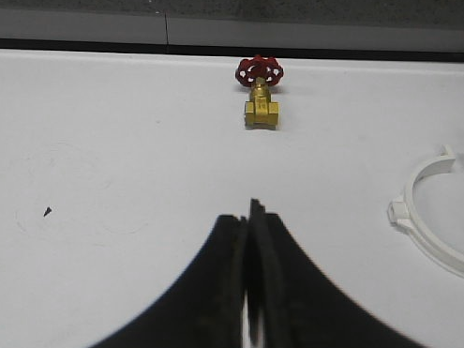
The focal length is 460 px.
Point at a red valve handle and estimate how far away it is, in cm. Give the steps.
Position in the image: (255, 68)
Edges: (236, 71), (282, 69)
Size in the image = sqrt((282 - 236)**2 + (71 - 69)**2) = 46 px
Actual size ~ 5.0 cm
Distance from the camera = focal length * actual size / size in the image = 460 * 5.0 / 46 = 50.0 cm
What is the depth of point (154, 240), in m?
0.38
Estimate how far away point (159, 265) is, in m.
0.36
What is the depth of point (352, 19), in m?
0.52
